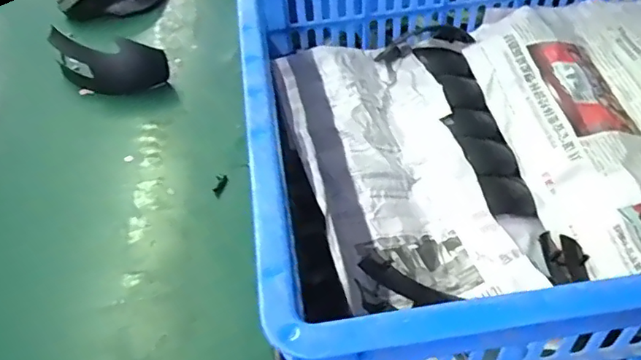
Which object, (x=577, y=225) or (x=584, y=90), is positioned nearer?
(x=577, y=225)

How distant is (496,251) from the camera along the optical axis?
1.513ft

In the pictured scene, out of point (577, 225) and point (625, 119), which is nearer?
point (577, 225)

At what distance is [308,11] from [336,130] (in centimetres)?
16.3

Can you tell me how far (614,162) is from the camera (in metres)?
0.50

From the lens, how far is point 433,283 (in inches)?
18.08

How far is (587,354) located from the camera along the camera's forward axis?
0.34m

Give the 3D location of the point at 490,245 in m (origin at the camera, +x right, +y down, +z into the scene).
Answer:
(0.149, 0.057, 0.468)

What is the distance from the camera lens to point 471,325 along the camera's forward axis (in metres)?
0.27

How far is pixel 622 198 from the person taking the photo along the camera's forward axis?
478 millimetres

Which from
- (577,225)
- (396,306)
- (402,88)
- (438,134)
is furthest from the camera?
(402,88)

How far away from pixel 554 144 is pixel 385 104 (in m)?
0.18

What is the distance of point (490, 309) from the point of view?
0.27m

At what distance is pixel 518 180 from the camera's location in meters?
0.53

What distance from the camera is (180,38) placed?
558mm

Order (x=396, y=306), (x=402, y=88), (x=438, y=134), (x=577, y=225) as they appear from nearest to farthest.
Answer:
(x=396, y=306) < (x=577, y=225) < (x=438, y=134) < (x=402, y=88)

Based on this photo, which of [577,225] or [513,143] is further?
[513,143]

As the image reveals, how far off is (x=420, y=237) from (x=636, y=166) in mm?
212

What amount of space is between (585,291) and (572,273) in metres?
0.21

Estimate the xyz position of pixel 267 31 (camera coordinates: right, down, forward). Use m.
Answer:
(-0.061, -0.172, 0.618)

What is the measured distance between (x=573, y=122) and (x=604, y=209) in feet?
0.32

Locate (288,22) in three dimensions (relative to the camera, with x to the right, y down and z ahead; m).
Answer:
(-0.037, -0.185, 0.624)

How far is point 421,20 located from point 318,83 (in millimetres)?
160
